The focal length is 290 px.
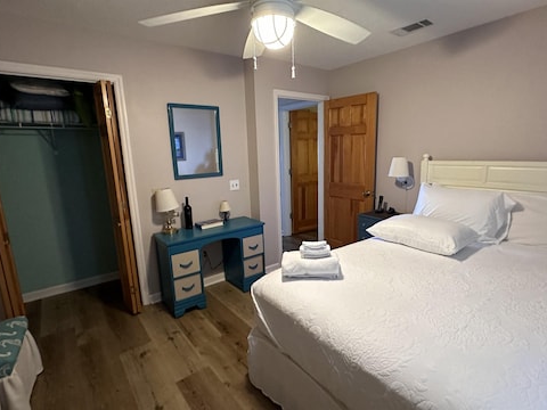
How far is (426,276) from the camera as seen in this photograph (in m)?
1.58

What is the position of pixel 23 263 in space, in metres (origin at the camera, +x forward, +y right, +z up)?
(2.99, -2.38, -0.56)

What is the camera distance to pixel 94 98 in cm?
265

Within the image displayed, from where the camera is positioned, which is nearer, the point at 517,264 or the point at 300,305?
the point at 300,305

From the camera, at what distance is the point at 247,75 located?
3.10m

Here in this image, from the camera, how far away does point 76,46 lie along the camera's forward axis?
2.33m

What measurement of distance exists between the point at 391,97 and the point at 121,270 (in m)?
3.13

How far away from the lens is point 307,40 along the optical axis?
8.40 ft

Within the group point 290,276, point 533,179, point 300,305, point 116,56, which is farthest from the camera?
point 116,56

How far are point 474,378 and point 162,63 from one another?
3.01 meters

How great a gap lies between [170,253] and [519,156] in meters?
2.92

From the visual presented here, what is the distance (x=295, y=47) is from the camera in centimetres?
274

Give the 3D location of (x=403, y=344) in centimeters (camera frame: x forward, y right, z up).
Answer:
(104, 48, -51)

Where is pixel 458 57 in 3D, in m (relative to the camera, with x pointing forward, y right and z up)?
(2.43, 1.61, 1.28)

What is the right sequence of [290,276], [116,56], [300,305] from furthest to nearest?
[116,56] > [290,276] > [300,305]

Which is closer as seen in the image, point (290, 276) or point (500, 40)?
point (290, 276)

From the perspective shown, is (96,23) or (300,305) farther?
(96,23)

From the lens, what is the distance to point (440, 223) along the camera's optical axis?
2.02 metres

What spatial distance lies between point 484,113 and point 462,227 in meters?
1.08

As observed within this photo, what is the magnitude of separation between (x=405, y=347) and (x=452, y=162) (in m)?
2.08

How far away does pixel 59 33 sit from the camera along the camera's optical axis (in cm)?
226

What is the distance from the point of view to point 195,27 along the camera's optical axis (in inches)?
90.9

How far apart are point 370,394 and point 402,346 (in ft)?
0.65
